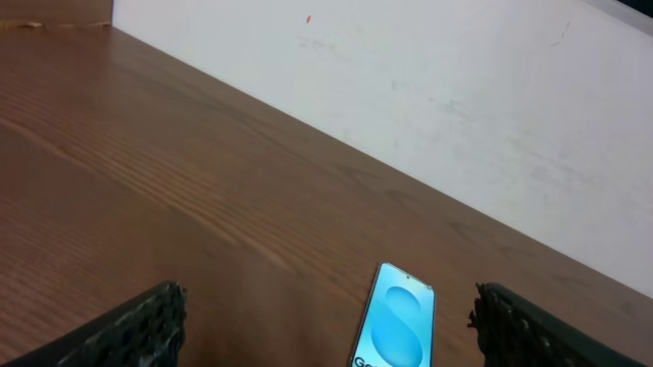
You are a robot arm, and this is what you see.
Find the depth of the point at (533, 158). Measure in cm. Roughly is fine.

57 cm

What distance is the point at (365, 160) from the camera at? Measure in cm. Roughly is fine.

60 cm

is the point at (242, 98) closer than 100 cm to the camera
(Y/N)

Y

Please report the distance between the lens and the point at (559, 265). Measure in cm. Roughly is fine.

58 cm

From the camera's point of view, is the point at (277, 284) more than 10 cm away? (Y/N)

Y

